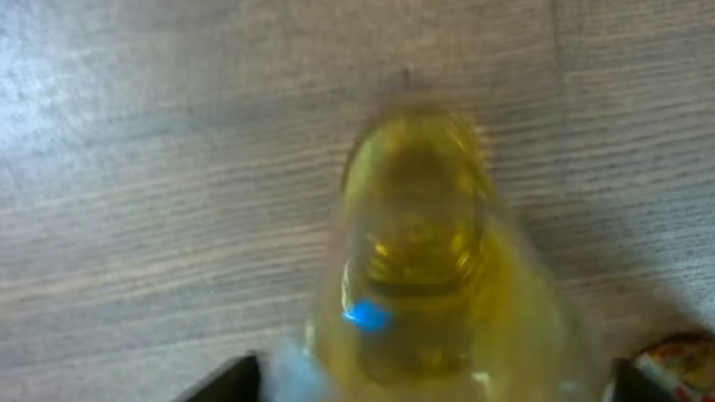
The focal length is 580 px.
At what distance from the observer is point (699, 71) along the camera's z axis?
173 mm

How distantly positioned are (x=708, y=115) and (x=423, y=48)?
0.098m

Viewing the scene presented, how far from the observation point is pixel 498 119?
0.182 m

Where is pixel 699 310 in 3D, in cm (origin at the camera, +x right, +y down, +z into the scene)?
(12.6, 4.1, 19.8)

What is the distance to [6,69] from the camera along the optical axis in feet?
0.616

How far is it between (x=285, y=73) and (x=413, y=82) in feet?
0.131

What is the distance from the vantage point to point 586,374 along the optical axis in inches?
7.99

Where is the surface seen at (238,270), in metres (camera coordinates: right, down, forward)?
(-0.039, 0.023, 0.203)

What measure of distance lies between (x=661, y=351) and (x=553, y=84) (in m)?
0.106

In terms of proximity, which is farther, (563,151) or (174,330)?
(174,330)

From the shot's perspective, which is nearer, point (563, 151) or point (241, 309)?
point (563, 151)

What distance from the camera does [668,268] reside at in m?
0.194

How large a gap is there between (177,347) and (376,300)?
0.073m

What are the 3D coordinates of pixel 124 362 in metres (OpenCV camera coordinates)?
(-0.080, 0.056, 0.216)

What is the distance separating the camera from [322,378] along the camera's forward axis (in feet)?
0.684

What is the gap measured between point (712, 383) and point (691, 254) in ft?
0.144

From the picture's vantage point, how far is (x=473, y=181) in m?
0.186

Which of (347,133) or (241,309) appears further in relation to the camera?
(241,309)

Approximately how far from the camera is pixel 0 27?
0.184 meters

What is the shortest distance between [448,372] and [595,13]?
0.423ft

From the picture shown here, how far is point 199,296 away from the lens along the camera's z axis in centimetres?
20.7
